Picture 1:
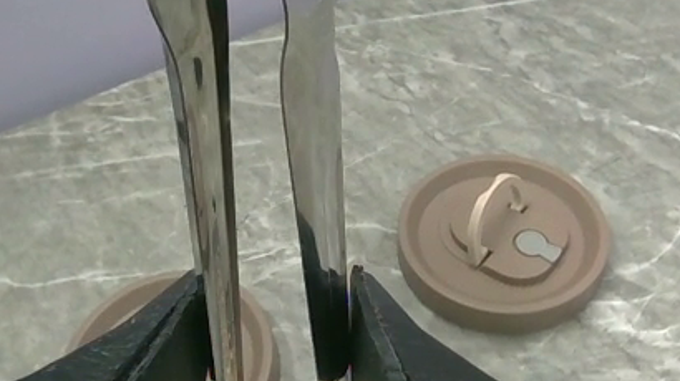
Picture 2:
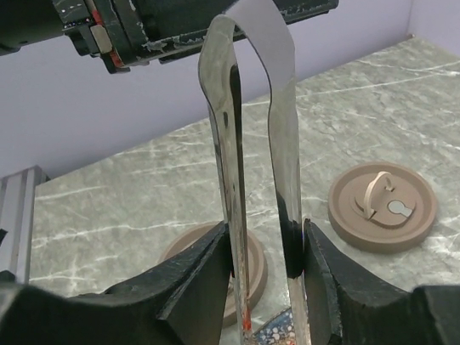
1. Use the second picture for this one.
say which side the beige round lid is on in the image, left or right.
Right.
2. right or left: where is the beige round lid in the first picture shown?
Right.
